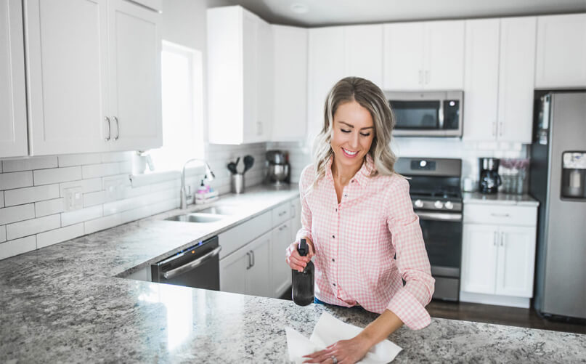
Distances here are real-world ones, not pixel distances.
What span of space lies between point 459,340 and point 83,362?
955 millimetres

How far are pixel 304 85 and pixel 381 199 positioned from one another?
3210 millimetres

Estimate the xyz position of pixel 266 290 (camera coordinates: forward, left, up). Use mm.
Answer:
(3494, 208, -837)

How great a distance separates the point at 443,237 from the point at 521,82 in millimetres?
1537

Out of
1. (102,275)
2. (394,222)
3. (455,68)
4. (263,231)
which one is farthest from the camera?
(455,68)

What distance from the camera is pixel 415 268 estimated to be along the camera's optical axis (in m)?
1.28

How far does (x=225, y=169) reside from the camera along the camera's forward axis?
4062mm

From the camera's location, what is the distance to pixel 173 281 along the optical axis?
2.21 m

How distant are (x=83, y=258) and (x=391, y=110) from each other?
4.90 feet

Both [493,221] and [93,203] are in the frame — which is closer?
[93,203]

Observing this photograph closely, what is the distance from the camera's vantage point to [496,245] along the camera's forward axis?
3.89 meters

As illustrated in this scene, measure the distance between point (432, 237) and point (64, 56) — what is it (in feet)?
10.5

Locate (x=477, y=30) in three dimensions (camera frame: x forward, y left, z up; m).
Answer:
(4.04, -1.65, 1.35)

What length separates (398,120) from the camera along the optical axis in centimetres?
421

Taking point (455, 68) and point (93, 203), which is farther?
point (455, 68)

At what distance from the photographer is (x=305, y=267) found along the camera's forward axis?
1.39m

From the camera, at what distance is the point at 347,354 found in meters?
1.06

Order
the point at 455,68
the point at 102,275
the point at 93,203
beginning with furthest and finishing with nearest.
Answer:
the point at 455,68 → the point at 93,203 → the point at 102,275

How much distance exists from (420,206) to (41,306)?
10.5ft

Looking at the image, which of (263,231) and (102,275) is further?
(263,231)

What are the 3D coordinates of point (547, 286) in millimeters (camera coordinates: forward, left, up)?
(3617, -2041, -837)

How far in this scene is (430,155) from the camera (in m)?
4.62

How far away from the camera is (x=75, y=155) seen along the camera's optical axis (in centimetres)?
238
